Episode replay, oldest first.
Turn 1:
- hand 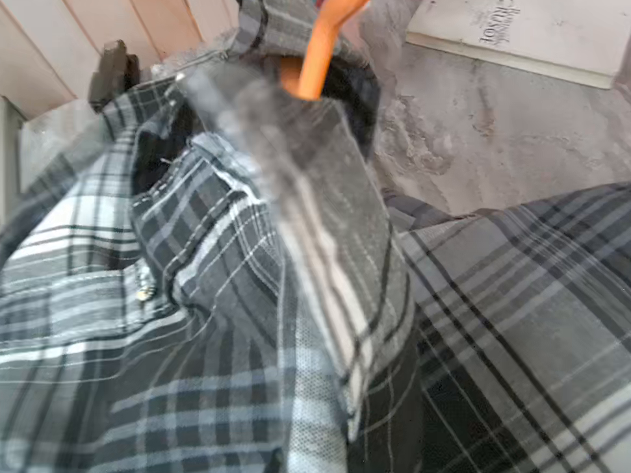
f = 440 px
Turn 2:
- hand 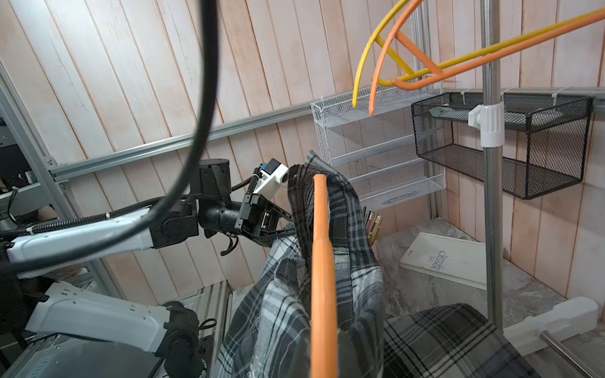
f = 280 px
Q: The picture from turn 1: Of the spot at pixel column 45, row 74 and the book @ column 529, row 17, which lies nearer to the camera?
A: The book @ column 529, row 17, by the look of it.
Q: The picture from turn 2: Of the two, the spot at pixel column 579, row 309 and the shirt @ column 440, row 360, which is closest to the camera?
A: The shirt @ column 440, row 360 is the nearer one.
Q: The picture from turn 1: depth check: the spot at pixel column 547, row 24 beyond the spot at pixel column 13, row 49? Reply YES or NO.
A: NO
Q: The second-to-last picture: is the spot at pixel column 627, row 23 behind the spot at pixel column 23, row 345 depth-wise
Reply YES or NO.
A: YES
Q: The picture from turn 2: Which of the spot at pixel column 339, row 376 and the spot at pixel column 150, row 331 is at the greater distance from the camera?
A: The spot at pixel column 150, row 331 is the more distant one.
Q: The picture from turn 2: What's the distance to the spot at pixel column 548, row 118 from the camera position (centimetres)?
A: It's about 39.3 cm away.
